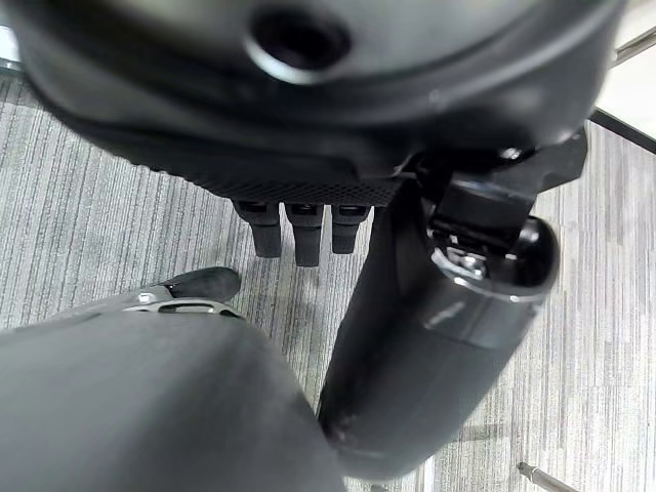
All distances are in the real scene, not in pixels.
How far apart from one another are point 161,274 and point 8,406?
1.652 feet

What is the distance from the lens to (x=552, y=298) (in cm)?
86.4

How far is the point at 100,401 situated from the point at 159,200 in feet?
1.744

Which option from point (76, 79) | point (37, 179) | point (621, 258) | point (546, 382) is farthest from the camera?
point (621, 258)

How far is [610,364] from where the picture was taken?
0.958 meters

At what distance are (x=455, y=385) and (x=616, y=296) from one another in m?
1.256

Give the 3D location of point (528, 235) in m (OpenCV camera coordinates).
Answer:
(0.040, -0.005, 0.067)

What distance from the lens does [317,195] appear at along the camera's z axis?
3.29 inches

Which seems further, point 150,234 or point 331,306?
point 331,306

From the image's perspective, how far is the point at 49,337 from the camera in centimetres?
13.2

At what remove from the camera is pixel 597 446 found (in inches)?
35.74

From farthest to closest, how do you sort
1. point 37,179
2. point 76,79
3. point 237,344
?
point 37,179
point 237,344
point 76,79

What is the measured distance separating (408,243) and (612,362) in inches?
49.56

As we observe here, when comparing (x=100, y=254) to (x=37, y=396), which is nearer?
(x=37, y=396)

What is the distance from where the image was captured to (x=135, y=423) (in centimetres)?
9.7

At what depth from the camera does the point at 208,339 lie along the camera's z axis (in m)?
0.152

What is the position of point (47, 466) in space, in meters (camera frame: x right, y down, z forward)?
(-0.075, 0.053, 0.077)

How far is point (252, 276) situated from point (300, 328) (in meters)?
0.140

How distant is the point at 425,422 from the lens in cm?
8.0

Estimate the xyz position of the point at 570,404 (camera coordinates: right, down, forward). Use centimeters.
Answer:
(63.2, 40.5, 86.7)

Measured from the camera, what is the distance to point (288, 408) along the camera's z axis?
11.7 cm

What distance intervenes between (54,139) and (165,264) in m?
0.264
